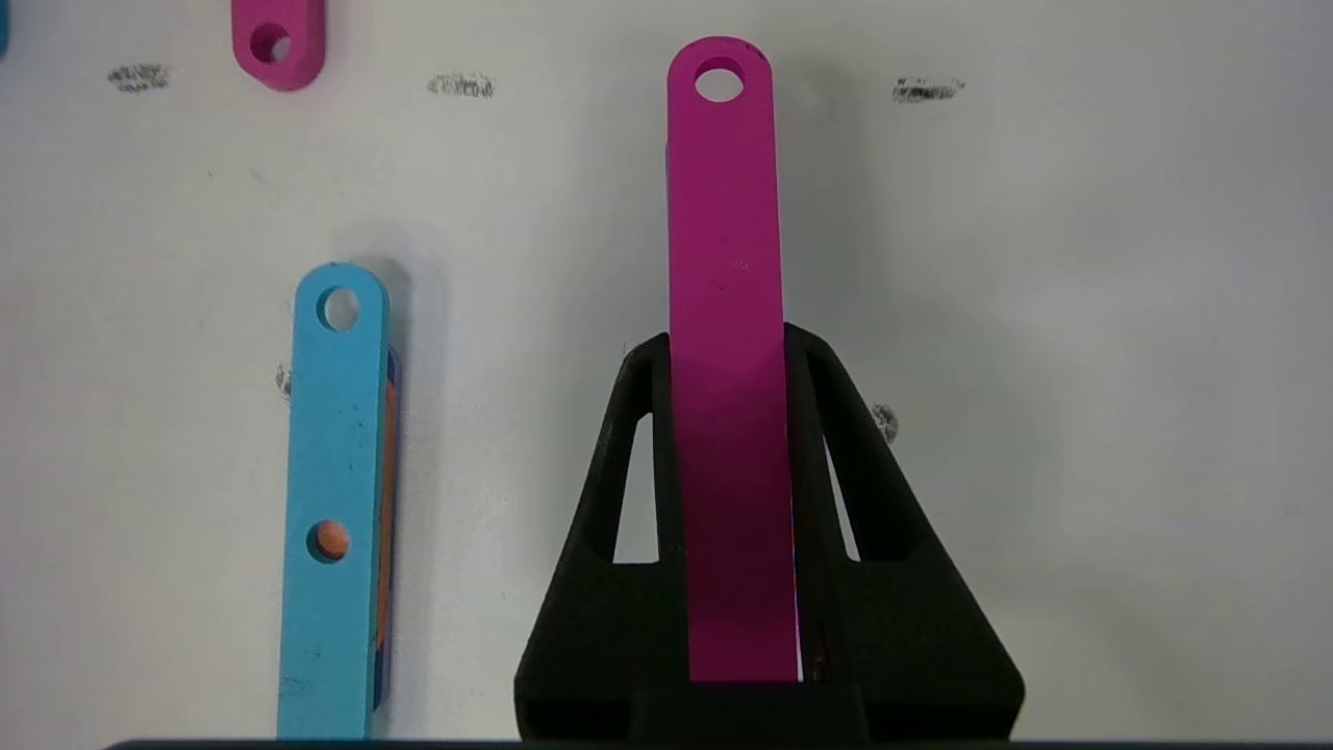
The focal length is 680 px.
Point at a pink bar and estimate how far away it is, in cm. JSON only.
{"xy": [725, 314], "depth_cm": 12.3}
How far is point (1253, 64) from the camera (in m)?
0.147
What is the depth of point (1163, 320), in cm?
14.7
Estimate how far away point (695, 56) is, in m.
0.126
